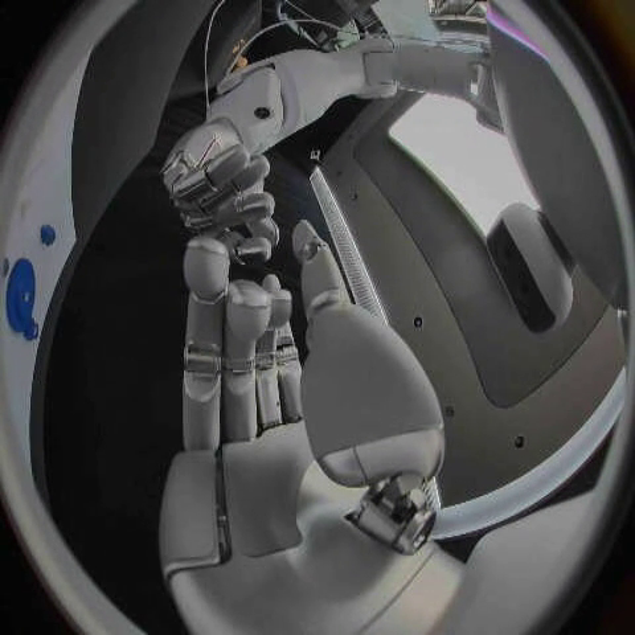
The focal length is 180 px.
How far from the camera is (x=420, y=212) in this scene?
51.72 inches

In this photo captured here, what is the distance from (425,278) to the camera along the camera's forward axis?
129.5cm

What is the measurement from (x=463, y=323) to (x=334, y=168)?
2227 mm

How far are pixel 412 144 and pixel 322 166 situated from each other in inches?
58.23

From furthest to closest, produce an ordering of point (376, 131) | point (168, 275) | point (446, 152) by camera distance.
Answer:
point (376, 131) > point (446, 152) > point (168, 275)

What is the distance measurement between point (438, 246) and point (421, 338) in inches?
24.62

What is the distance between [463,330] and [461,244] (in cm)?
53.5

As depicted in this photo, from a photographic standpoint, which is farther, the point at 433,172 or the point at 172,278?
the point at 433,172

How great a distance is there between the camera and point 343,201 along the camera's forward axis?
6.678ft

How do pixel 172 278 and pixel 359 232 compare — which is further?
pixel 359 232

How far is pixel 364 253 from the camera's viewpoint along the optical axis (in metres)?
1.780

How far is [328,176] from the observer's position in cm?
226.0

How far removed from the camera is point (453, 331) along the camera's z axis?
1.111 meters

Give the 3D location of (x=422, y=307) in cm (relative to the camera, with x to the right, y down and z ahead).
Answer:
(90.8, -6.2, 131.1)

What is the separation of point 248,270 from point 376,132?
2.056m

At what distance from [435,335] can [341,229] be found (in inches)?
55.58

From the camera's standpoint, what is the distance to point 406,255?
4.680 ft

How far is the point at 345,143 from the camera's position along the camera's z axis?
78.97 inches

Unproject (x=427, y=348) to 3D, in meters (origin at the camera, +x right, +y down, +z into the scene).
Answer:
(0.932, 0.207, 1.260)

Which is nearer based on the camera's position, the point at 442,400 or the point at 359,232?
the point at 442,400

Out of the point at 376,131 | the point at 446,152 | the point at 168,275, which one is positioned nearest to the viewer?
the point at 168,275

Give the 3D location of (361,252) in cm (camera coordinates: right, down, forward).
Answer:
(51.8, -55.5, 180.9)

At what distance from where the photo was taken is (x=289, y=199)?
1731 mm
